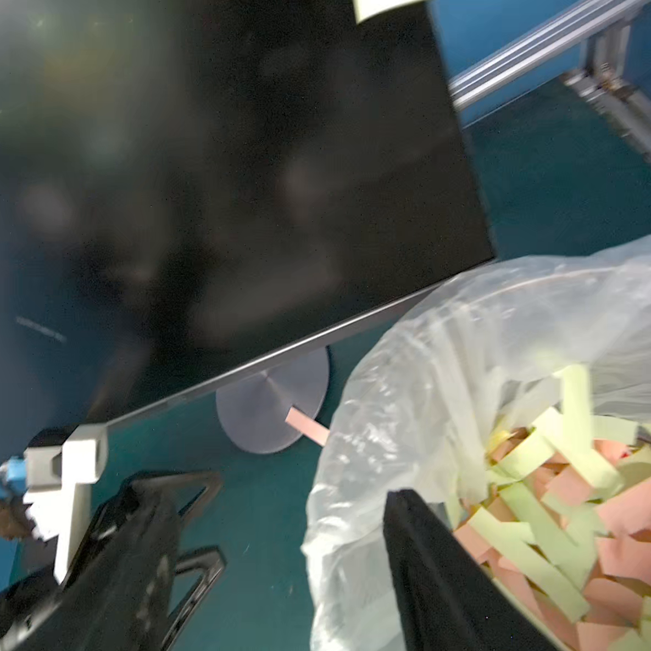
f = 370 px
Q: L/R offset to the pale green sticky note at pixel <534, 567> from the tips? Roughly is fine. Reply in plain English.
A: Roughly 18 cm to the right for the pale green sticky note at pixel <534, 567>.
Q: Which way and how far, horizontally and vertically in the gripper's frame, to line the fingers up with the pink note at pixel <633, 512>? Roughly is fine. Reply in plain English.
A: To line the gripper up with the pink note at pixel <633, 512> in its own frame, it should move 24 cm to the right and 13 cm down.
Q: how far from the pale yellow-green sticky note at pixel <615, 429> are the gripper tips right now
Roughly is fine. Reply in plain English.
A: My estimate: 30 cm.
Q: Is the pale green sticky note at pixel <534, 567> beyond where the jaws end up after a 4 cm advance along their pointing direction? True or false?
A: True
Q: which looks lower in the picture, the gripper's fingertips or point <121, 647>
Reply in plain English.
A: Point <121, 647> is lower in the picture.
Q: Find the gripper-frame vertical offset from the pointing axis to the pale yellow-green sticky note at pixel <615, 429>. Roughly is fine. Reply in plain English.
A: For the arm to point straight at the pale yellow-green sticky note at pixel <615, 429>, its up/down shift in the tool frame is 10 cm down.
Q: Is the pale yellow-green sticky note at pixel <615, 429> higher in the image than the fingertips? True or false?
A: True.
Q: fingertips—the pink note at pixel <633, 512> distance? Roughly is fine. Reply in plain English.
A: The pink note at pixel <633, 512> is 29 cm away.
